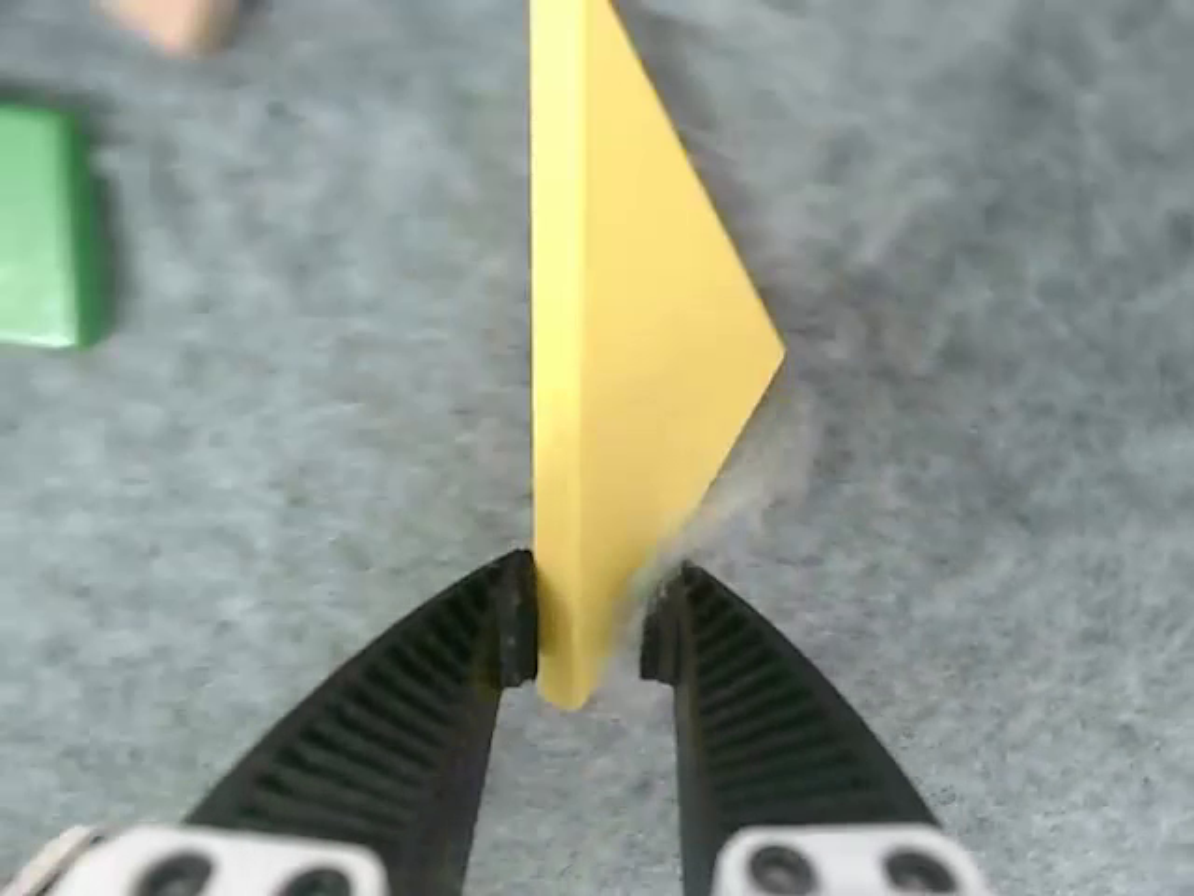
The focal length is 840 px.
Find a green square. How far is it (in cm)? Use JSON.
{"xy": [40, 224], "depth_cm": 12.8}
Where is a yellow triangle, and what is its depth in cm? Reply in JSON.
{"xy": [625, 335], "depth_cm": 12.0}
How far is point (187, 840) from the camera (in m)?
0.073
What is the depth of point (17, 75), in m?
0.129
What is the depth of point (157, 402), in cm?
14.8
